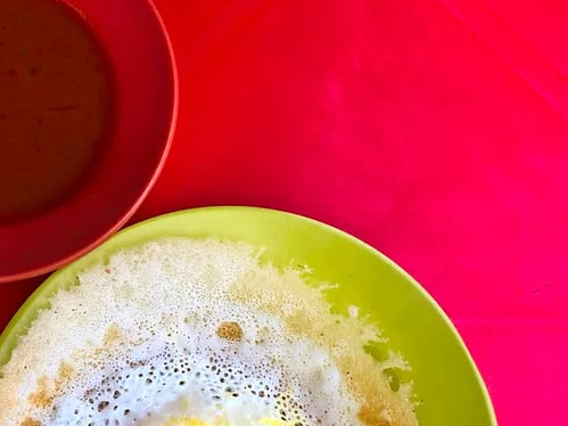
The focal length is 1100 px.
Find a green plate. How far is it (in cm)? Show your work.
Position in the image: (397, 321)
Opposite edges: (33, 294), (493, 422)
Size in pixels = √((493 - 33)² + (422 - 294)²) = 477 px
True size ≈ 19.8 cm
Distance from the camera = focal length · true size / size in pixels = 1100 · 19.8 / 477 = 45.7 cm
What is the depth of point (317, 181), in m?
0.495
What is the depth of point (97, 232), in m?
0.456
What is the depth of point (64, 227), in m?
0.462
